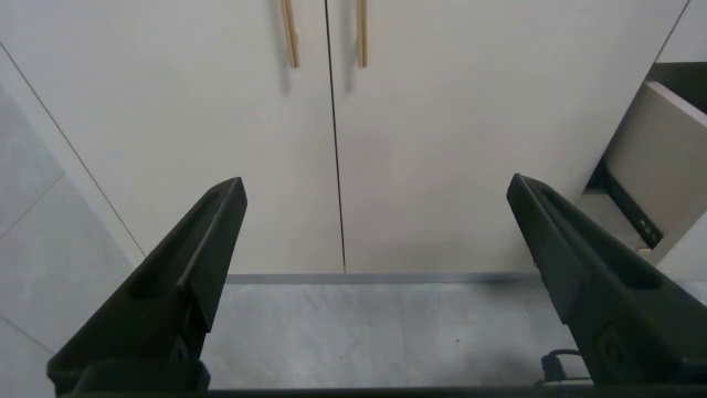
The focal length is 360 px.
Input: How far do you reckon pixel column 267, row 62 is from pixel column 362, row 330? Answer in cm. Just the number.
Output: 54.1
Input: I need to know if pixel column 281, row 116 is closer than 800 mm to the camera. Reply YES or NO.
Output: YES
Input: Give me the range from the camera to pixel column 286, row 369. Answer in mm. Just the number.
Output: 687
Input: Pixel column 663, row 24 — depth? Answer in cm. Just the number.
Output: 40.4
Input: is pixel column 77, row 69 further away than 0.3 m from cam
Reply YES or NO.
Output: YES
